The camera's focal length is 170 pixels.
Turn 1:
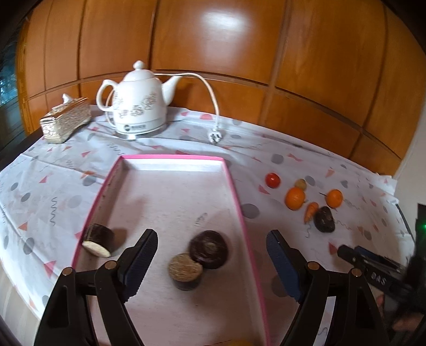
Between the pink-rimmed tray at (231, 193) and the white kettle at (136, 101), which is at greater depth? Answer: the white kettle
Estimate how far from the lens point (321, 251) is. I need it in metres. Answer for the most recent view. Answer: 0.197m
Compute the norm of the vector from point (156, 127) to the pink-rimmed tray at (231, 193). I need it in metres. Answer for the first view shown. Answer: 0.288m
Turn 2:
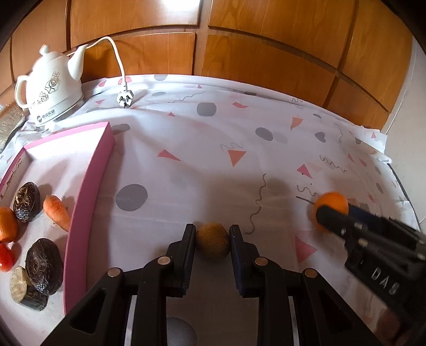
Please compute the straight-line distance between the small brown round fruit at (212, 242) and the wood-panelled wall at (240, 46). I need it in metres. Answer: 0.404m
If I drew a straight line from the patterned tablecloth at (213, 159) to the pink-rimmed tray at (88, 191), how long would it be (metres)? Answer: 0.134m
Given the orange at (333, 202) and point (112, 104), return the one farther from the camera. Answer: point (112, 104)
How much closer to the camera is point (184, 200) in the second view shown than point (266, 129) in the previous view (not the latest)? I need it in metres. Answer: 0.333m
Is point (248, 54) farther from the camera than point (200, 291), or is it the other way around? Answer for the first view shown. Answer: point (248, 54)
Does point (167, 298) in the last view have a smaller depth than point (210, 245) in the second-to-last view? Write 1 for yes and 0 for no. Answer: 1
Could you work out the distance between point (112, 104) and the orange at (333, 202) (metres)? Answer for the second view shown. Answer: 0.388m
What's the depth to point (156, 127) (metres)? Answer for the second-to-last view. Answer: 0.401m
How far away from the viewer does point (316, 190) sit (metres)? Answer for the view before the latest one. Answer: 0.327m
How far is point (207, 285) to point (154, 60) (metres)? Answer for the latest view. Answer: 0.441m
